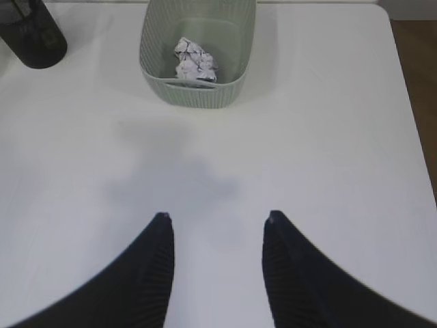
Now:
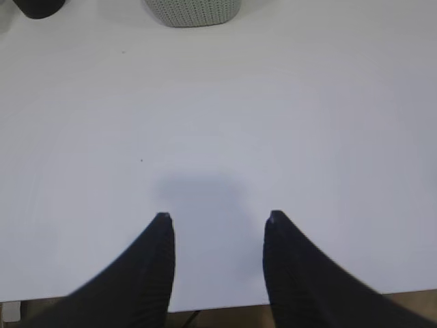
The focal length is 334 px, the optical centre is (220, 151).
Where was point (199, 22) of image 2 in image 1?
[198, 105]
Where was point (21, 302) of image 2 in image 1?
out of view
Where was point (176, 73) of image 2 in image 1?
[171, 153]
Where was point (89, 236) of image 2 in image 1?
hidden
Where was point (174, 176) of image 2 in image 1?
hidden
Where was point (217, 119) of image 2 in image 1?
[205, 209]
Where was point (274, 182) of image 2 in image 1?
[251, 282]
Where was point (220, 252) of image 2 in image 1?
out of view
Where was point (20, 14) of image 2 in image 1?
[17, 60]
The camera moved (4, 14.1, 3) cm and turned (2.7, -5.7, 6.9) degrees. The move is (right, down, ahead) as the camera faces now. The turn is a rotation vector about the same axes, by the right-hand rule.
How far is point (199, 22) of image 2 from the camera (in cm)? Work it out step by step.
Match in image 1: (198, 105)
Lens distortion: small
Without the rotation = (198, 105) rotated by (-2.7, 5.7, -6.9) degrees = (227, 122)
Disparity in y = 122 - 22 = 100 px
Pixels from centre = 122 - 151 = -29 px
Depth = (focal length * move down - pixels from centre * move ahead) / disparity = (334 * 14.1 - (-29) * 3) / 100 = (4709.4 - (-87)) / 100 = 4796.4 / 100 = 48.0 cm
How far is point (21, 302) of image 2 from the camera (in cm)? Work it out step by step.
Match in image 1: out of view, so can't triangulate
Estimated depth: about 37.5 cm
